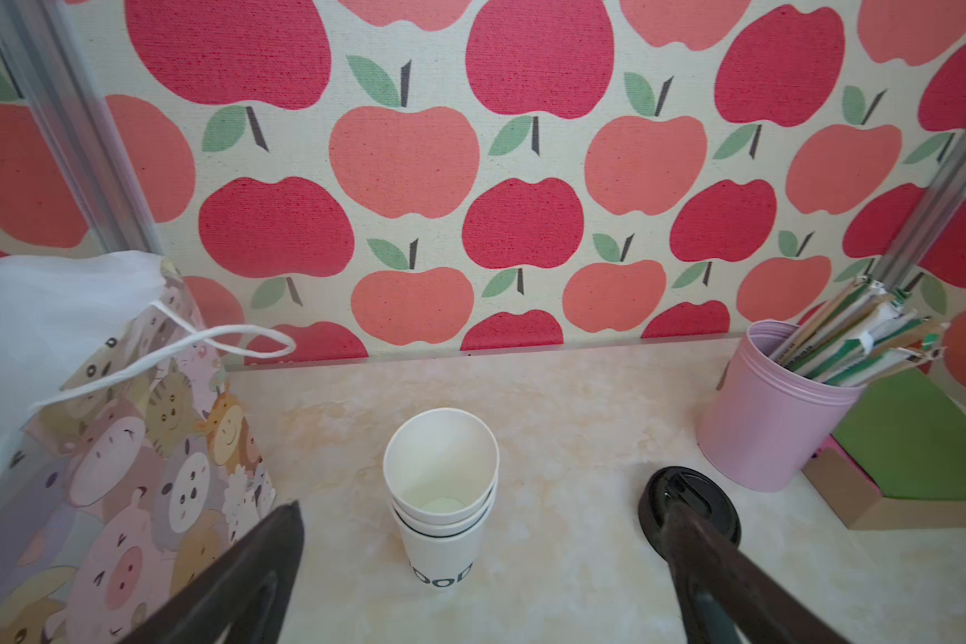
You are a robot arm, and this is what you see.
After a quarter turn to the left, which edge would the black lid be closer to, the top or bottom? Top.
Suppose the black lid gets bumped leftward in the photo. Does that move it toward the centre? Yes.
